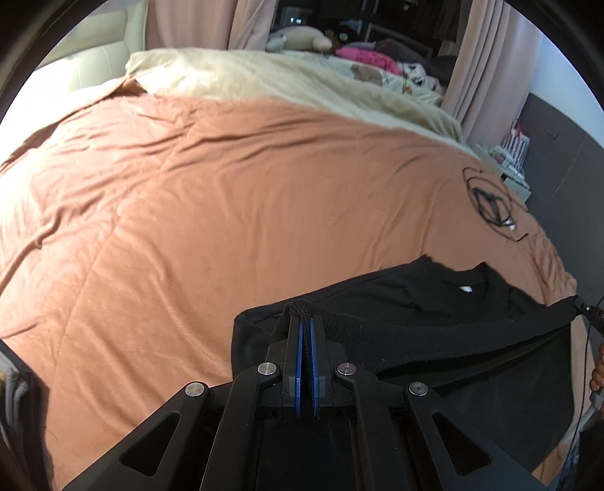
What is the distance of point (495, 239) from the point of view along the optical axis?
39.2 cm

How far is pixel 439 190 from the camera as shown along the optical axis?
0.441 meters

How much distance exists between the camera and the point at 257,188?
13.59 inches

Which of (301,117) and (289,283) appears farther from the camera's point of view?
(301,117)

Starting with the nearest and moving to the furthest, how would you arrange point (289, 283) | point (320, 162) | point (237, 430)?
point (237, 430) → point (289, 283) → point (320, 162)

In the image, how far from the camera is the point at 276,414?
6.4cm

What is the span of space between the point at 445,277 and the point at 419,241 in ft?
0.237

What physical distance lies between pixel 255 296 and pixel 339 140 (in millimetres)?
397

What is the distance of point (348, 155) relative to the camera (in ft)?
1.424

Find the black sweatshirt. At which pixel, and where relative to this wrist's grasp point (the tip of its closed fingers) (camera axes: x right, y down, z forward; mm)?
(434, 302), offset (163, 16, 121)

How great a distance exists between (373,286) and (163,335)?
22.7cm

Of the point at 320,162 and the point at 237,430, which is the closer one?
the point at 237,430

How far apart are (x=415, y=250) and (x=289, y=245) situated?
18.6 cm

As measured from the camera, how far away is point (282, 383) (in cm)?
7.4

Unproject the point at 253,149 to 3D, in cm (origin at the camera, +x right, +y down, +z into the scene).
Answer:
(-9.4, -21.1, 39.4)

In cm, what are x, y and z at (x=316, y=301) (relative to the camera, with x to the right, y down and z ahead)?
(1.3, 4.0, 23.0)

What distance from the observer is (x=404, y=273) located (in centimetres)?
27.4

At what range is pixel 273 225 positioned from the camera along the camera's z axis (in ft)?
0.987
